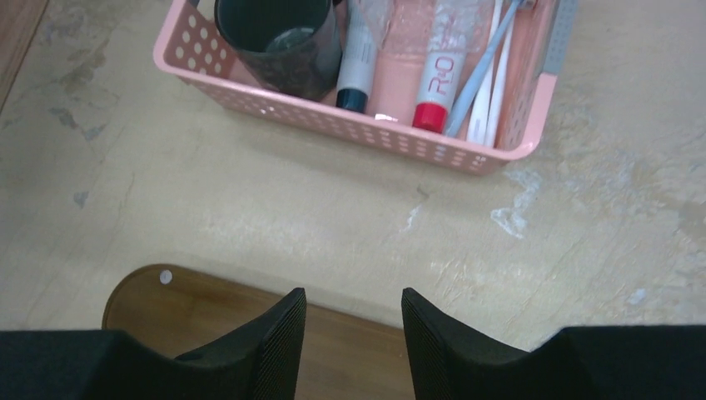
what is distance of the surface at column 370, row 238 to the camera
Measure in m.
0.320 m
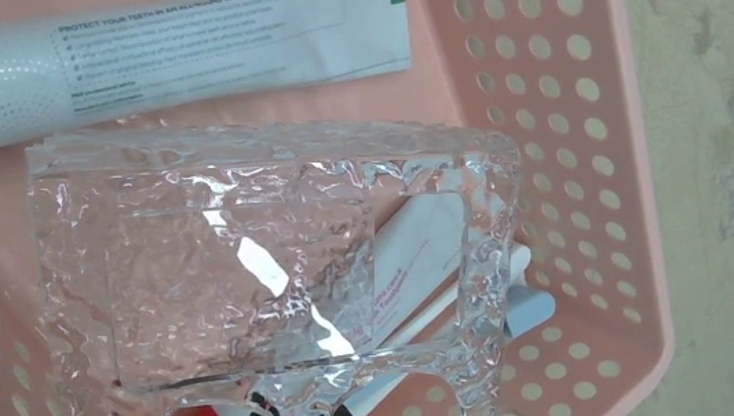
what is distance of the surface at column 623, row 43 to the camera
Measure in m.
0.189 m
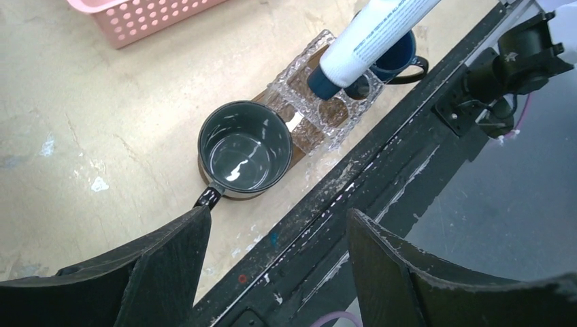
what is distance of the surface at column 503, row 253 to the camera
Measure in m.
0.465 m
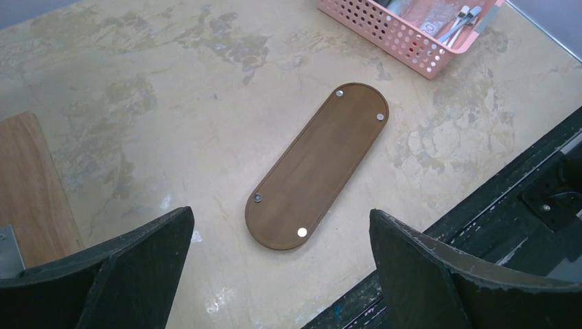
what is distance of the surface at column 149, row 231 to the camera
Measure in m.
0.105 m
